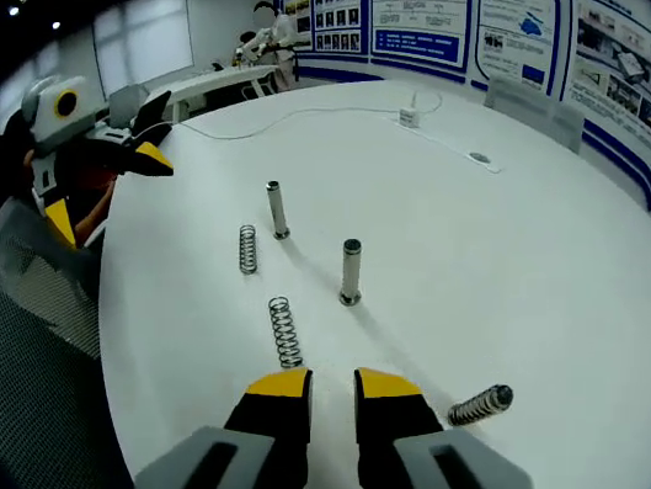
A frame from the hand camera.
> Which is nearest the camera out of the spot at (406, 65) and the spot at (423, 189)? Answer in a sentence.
The nearer to the camera, of the spot at (406, 65) and the spot at (423, 189), is the spot at (423, 189).
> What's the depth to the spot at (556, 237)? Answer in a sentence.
From the viewpoint of this photo, the spot at (556, 237) is 24.3 centimetres away.
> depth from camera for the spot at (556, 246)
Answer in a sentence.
The distance between the lens and the spot at (556, 246) is 23.0 centimetres.
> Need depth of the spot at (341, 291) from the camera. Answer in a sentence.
From the look of it, the spot at (341, 291) is 20.0 centimetres from the camera.
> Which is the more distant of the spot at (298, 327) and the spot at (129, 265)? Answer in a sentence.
Of the pair the spot at (298, 327) and the spot at (129, 265), the one farther out is the spot at (129, 265).
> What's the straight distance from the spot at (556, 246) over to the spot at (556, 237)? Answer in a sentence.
The straight-line distance between the spot at (556, 246) and the spot at (556, 237) is 2.4 centimetres.
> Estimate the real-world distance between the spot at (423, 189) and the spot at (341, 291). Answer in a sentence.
The estimated distance from the spot at (341, 291) to the spot at (423, 189) is 19.3 centimetres.
